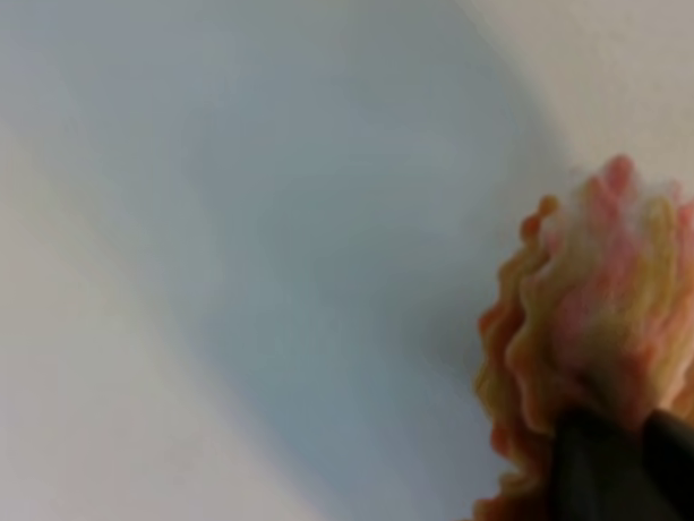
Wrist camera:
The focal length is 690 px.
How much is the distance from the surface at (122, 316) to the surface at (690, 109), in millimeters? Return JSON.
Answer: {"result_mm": 145}
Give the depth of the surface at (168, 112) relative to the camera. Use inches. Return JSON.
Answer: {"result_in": 6.1}
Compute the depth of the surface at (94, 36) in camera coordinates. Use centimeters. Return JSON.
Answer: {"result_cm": 15.1}
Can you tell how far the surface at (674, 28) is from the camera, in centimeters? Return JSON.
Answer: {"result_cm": 17.1}
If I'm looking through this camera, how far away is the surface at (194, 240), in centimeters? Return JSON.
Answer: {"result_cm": 15.8}
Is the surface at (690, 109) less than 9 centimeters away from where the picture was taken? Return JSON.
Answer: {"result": false}
